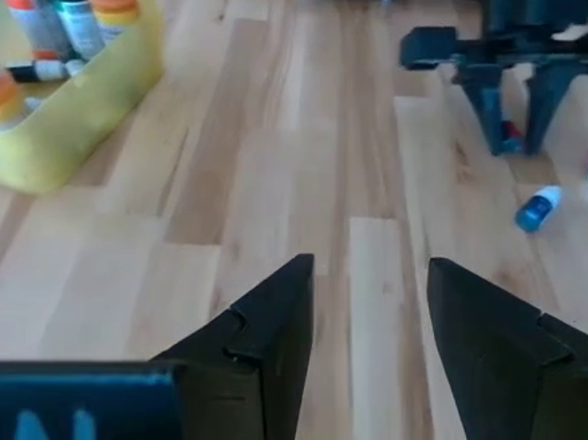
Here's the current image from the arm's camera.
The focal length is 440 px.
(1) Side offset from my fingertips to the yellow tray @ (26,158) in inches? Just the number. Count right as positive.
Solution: -8.4
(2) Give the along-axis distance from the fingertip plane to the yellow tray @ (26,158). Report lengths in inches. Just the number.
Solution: 6.8
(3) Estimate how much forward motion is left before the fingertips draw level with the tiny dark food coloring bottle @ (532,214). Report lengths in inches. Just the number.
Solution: 7.8
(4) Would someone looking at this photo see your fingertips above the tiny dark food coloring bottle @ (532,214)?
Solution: no
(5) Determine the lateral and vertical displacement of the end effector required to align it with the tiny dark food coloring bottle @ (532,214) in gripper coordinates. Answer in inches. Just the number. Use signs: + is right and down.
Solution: (5.1, 2.4)
